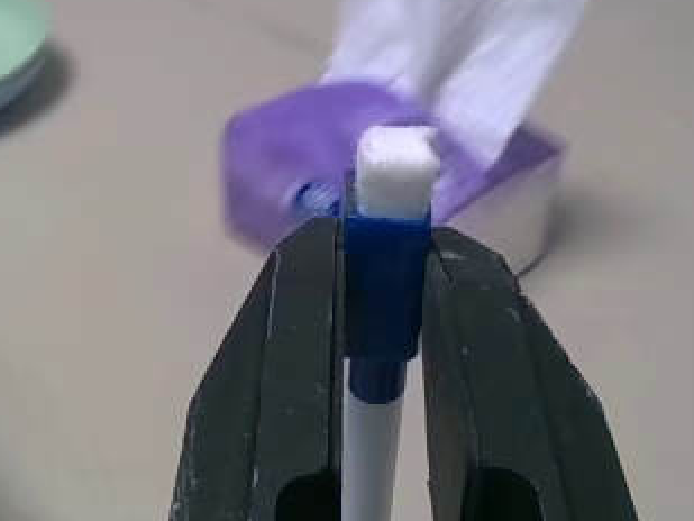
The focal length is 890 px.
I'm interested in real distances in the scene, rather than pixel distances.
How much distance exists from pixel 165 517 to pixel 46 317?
0.387ft

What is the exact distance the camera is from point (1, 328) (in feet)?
1.218

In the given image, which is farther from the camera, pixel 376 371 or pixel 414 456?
pixel 414 456

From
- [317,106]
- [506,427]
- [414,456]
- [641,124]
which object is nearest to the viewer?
[506,427]

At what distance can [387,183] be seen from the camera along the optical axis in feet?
0.400

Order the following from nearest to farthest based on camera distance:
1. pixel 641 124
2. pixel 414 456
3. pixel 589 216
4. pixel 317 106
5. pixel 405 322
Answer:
pixel 405 322
pixel 414 456
pixel 317 106
pixel 589 216
pixel 641 124

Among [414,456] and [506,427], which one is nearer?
[506,427]

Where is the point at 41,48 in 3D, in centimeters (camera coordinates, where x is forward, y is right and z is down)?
(52.8, -18.8, -13.1)

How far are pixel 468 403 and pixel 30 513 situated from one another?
24.9 cm

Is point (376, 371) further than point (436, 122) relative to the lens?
No

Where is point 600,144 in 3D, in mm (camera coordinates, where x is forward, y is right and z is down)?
(546, 153, -71)

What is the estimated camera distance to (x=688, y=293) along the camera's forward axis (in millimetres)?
430

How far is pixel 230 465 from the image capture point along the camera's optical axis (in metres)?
0.084

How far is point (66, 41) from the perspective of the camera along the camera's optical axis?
0.623 metres

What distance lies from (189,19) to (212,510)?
63.7 cm

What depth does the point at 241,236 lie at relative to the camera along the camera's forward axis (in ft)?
1.376

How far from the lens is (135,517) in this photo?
0.302 m

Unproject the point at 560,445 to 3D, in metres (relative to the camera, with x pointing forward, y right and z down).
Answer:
(0.087, 0.020, 0.017)

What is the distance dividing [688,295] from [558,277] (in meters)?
0.059

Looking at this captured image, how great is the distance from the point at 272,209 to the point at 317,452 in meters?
0.304

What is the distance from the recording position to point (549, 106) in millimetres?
584

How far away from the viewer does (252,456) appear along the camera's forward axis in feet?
0.278

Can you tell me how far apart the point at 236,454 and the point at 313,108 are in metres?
0.319
